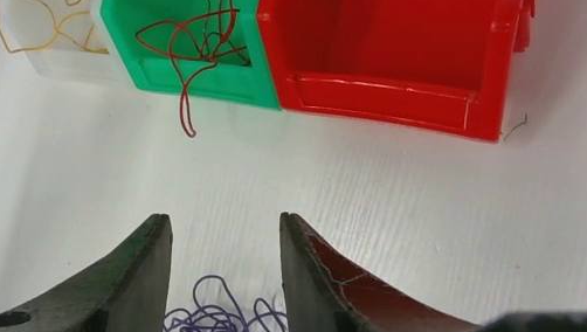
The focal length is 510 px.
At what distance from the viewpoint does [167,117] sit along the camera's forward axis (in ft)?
1.261

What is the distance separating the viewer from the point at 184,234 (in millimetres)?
366

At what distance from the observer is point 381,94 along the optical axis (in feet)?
0.880

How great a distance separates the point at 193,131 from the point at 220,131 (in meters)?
0.024

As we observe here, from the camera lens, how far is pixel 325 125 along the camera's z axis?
12.89 inches

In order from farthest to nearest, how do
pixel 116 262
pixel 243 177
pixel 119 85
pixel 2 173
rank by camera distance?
pixel 2 173, pixel 119 85, pixel 243 177, pixel 116 262

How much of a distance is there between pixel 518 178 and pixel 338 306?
0.225 meters

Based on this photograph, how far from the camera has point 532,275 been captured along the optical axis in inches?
10.63

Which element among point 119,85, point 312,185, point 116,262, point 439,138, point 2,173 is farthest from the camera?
point 2,173

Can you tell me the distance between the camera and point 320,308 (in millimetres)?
82

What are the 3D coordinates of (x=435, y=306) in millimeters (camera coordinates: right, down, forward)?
(76, 77, 288)

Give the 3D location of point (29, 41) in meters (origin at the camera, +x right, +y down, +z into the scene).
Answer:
(-0.214, -0.101, 0.385)

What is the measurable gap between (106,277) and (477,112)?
204 millimetres

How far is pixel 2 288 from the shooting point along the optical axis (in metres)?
0.453

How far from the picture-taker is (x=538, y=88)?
278 mm

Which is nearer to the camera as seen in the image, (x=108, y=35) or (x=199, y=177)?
(x=108, y=35)

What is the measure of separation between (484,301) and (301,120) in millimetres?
149

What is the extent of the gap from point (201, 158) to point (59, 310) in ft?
0.969

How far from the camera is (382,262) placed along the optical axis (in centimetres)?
30.3

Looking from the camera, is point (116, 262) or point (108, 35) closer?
point (116, 262)

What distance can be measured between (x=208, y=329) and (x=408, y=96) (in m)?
0.206

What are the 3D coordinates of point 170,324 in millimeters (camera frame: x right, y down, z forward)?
(-91, 117, 363)

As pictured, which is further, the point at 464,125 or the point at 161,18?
the point at 161,18
